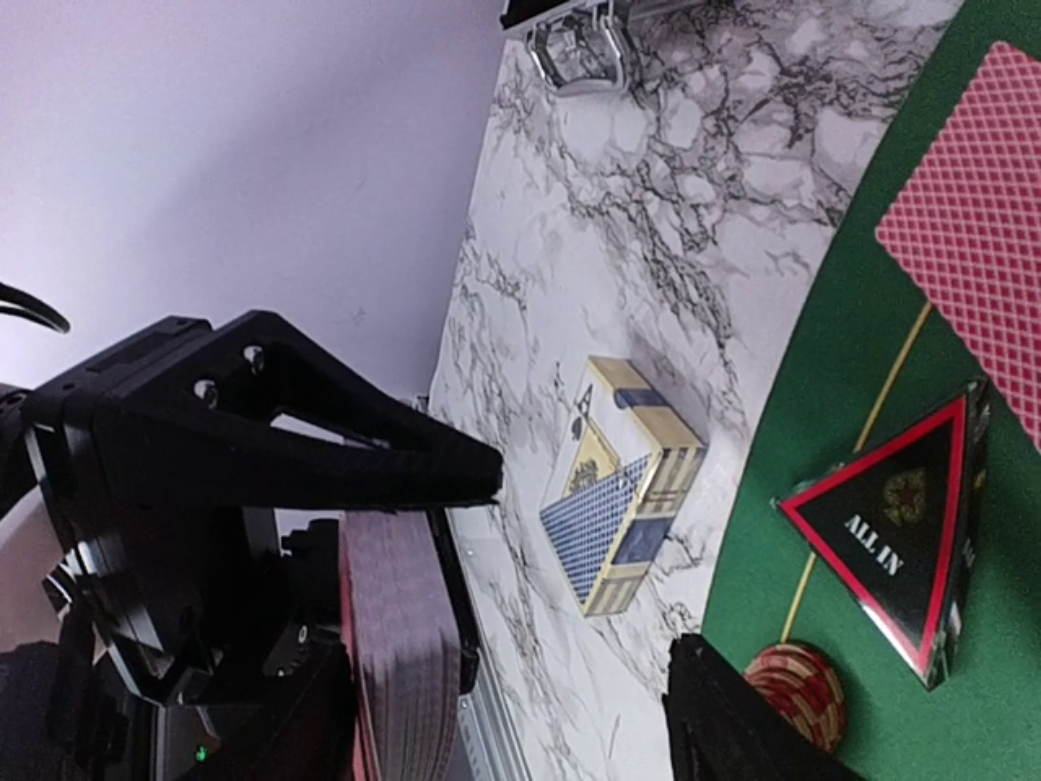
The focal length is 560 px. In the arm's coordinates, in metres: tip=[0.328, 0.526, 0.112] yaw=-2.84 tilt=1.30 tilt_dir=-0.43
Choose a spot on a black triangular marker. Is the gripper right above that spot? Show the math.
Black triangular marker: pixel (890, 521)
Going straight down, the gripper lands at: (835, 604)
Gap right in the image ≈ 0.025 m
Gap up in the image ≈ 0.022 m
Image right, in the arm's axes = (cos(yaw), sin(yaw)) = (cos(-2.84), sin(-2.84)) = (-0.955, -0.297)
Image up, in the arm's axes = (-sin(yaw), cos(yaw)) = (0.297, -0.955)
Move = gap right × image right + gap up × image up = 0.025 × (-0.955, -0.297) + 0.022 × (0.297, -0.955) = (-0.017, -0.028) m
Goal = tip + move = (0.328, 0.526) + (-0.017, -0.028) = (0.311, 0.498) m
Distance to move = √((-0.017)² + (-0.028)²) = 0.033 m
Lined up (within 0.02 m)? 0.033 ≥ 0.02, so no
